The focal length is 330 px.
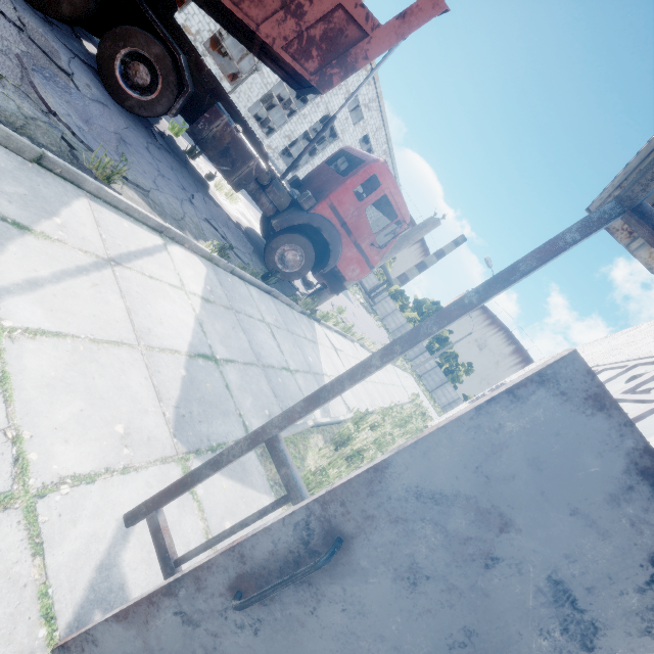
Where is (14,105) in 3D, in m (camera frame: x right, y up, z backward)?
(-3.16, 2.24, -3.31)

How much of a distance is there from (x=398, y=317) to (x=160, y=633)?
56.7 m

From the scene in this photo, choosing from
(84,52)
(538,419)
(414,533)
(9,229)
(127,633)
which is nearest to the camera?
(538,419)

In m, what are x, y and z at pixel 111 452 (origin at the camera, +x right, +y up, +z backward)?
(-1.36, -0.79, -2.07)

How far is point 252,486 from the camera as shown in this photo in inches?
119

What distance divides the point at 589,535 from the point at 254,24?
7563mm

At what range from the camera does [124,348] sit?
2.66 m

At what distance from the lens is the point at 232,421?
3.34 meters

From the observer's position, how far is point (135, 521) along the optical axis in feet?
6.11

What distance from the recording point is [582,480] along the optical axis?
0.88m

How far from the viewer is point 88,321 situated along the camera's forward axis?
2.51 metres

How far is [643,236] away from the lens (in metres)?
1.36

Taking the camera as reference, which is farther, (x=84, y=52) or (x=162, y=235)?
(x=84, y=52)

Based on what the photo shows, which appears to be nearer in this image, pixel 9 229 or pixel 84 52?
pixel 9 229

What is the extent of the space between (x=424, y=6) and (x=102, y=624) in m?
8.65

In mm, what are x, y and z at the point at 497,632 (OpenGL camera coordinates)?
(478, -856, -918)

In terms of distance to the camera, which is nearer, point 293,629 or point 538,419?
point 538,419

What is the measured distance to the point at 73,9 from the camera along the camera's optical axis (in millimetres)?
5121

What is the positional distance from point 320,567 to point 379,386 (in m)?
12.4

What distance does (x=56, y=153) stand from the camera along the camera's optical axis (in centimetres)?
344

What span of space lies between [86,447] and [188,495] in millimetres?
782

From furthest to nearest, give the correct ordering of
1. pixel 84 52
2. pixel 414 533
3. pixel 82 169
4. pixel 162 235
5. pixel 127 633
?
pixel 84 52
pixel 162 235
pixel 82 169
pixel 127 633
pixel 414 533

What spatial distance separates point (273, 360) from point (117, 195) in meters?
2.95
